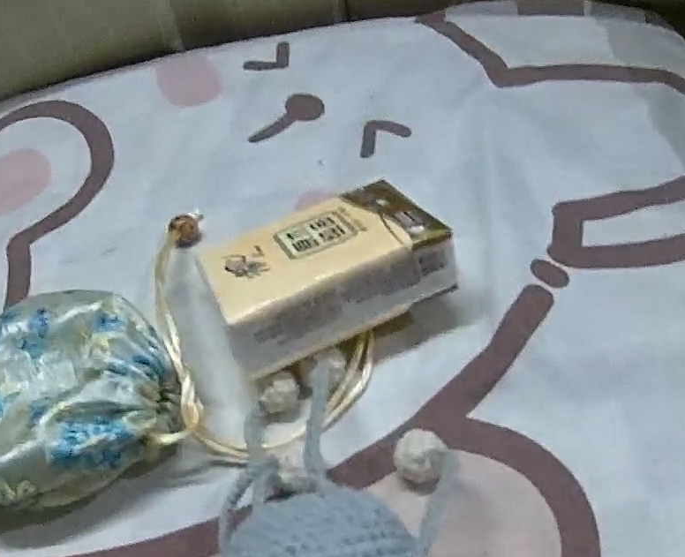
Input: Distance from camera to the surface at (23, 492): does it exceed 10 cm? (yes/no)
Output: Yes.
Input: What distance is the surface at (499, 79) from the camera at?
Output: ~30.1 cm.
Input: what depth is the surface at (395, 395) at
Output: ~20.6 cm.
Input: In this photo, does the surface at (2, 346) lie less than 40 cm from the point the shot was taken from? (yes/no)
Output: Yes.
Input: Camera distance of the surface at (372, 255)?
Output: ~19.6 cm.
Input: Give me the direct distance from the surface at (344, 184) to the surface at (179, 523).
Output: ~14.8 cm.
